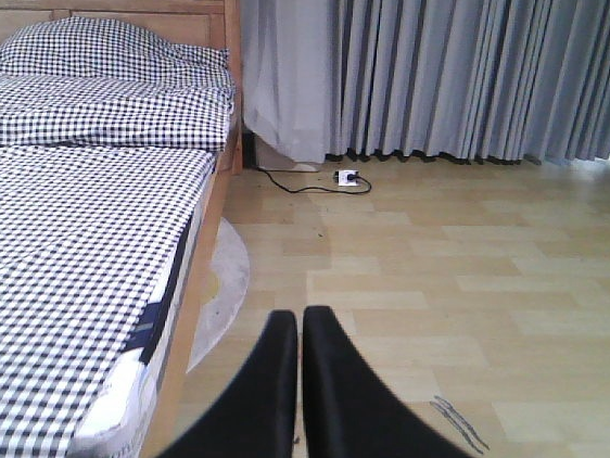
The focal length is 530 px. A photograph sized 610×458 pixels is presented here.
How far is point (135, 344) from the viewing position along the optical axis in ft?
2.654

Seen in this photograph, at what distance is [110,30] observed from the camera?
6.969ft

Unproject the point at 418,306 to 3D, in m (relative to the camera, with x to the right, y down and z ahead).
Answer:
(0.363, 0.248, 1.737)

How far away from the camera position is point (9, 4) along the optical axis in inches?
85.67

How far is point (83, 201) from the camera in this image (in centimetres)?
119.1

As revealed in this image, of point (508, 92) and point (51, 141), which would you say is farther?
point (508, 92)

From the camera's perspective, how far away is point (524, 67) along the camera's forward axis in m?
2.653

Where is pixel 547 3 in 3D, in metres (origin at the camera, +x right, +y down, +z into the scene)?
(1.139, -1.060, 2.532)

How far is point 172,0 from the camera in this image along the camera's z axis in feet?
7.337

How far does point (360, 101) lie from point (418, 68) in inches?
12.43

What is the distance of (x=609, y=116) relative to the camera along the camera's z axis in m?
2.793

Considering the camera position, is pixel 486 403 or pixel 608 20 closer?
pixel 486 403

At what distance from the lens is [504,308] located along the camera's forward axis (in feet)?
5.746

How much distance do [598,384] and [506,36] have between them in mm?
1751

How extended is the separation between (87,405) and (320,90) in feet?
6.729

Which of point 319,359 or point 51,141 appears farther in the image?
point 51,141

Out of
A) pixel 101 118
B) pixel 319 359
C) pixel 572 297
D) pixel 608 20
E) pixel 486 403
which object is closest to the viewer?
pixel 319 359

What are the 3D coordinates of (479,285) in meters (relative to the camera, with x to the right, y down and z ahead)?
(0.593, 0.194, 1.855)

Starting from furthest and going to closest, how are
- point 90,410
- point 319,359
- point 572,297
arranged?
point 572,297 > point 90,410 > point 319,359

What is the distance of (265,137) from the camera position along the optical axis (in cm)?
251.9

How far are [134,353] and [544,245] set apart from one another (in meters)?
1.789

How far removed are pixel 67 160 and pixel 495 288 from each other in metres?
1.397

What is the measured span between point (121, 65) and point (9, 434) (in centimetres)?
169.5
